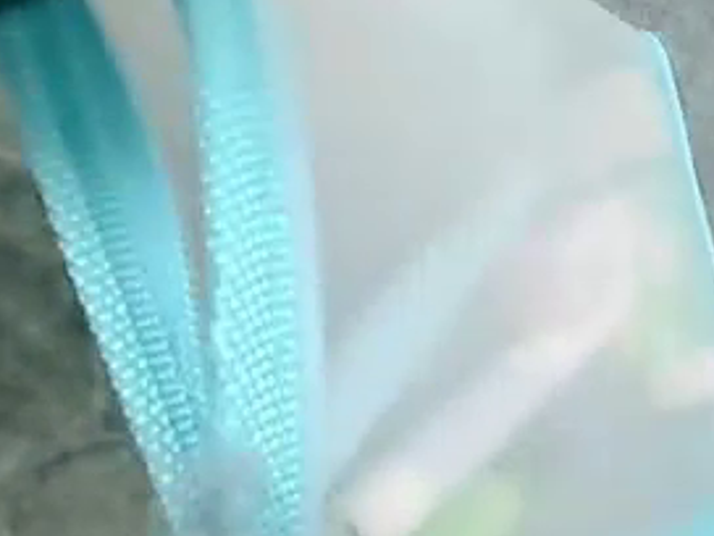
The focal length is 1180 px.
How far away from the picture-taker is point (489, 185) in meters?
0.268

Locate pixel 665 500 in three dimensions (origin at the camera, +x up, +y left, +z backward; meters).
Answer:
(-0.055, -0.073, -0.277)

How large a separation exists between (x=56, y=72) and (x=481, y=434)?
134mm

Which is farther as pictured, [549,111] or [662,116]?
[662,116]

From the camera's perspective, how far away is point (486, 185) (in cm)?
26.8

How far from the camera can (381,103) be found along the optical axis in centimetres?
26.1

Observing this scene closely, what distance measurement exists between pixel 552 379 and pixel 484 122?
61 mm

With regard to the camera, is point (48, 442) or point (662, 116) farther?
point (662, 116)

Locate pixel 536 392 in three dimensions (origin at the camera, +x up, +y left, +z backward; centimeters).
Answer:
(-2.7, -4.0, -25.9)

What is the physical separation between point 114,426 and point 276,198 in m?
0.116

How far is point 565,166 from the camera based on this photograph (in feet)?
0.934

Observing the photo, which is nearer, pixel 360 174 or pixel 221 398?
pixel 221 398

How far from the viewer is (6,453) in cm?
21.5

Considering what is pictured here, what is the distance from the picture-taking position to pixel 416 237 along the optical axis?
0.251 m

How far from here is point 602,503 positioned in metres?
0.265

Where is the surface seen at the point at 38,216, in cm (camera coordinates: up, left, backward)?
(1.0, 6.2, -23.2)

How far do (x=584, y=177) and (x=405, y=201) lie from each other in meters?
0.056

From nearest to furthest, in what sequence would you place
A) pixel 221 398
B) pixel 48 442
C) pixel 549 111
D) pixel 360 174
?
pixel 221 398
pixel 48 442
pixel 360 174
pixel 549 111

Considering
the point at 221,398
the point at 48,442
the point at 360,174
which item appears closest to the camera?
the point at 221,398

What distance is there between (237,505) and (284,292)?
0.076 ft

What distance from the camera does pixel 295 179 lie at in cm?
12.4

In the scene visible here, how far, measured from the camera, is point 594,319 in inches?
10.91

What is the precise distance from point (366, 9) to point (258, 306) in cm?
16.7
